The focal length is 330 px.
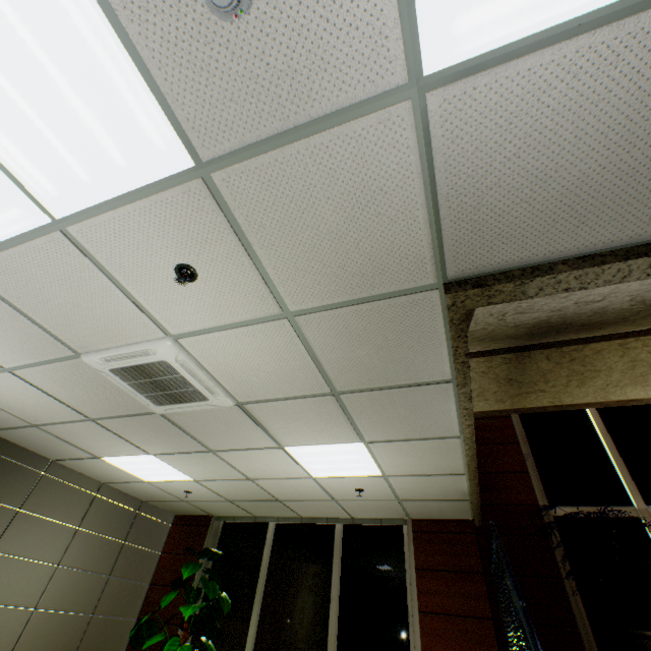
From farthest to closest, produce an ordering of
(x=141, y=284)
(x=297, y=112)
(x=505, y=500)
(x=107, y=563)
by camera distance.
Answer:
1. (x=107, y=563)
2. (x=505, y=500)
3. (x=141, y=284)
4. (x=297, y=112)

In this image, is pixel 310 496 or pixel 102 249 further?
pixel 310 496

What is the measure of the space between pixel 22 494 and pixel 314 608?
474cm

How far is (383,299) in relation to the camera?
6.67 feet

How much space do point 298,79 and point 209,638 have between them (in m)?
7.43

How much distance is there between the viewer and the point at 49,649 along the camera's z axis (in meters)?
4.66

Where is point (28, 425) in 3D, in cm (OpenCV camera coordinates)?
(-379, 128, 416)

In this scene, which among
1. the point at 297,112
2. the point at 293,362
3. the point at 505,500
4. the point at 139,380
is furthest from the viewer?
the point at 505,500

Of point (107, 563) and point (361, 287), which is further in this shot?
point (107, 563)

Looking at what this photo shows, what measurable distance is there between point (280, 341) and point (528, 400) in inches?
207

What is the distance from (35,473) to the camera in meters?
4.85

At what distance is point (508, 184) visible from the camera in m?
1.47

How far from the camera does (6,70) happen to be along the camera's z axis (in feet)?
4.37

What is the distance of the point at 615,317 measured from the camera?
10.8ft

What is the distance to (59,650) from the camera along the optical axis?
477 cm

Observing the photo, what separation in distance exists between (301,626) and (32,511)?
14.6ft

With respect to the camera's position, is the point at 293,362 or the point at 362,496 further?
the point at 362,496

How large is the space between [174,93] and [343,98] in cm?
69

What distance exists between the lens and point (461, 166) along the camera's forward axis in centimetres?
143

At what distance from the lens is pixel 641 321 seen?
3.66 meters

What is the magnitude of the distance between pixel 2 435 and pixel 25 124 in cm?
496

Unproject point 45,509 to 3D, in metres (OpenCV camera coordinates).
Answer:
(-4.21, 2.76, 4.89)

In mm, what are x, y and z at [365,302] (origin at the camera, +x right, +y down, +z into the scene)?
(256, -146, 2074)
